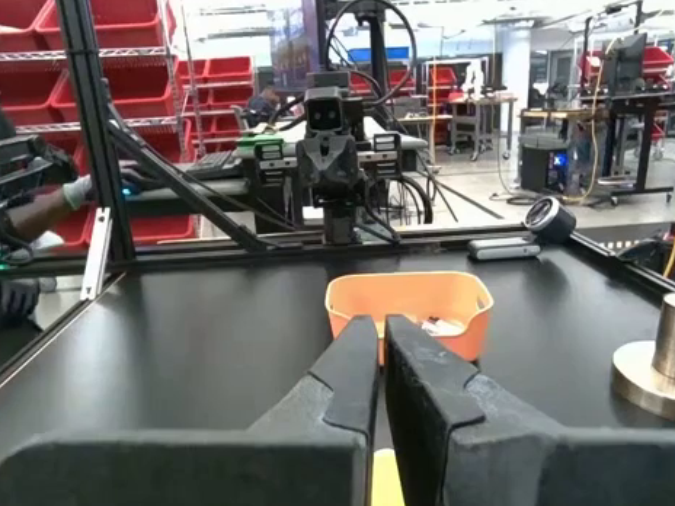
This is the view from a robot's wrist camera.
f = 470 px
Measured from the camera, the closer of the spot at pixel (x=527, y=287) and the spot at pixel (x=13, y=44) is the spot at pixel (x=527, y=287).
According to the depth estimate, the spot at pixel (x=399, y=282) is 51.8 centimetres from the camera.
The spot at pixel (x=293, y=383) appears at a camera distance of 40.7 centimetres.
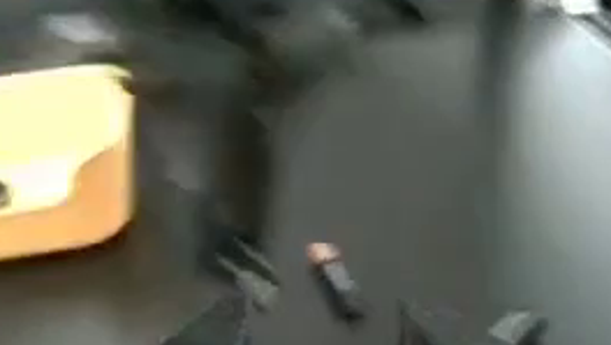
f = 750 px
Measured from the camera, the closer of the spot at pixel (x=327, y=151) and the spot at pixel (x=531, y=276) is the spot at pixel (x=531, y=276).
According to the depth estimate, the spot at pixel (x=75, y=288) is 36.9 centimetres from the camera.
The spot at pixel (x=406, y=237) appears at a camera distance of 38.5 centimetres.
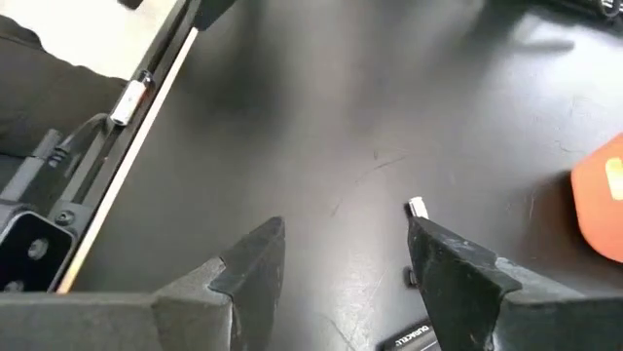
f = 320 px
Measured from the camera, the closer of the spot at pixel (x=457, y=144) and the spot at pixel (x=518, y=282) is the spot at pixel (x=518, y=282).
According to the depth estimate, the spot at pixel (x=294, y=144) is 22.9 centimetres from the camera.
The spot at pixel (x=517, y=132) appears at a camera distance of 29.2 centimetres.
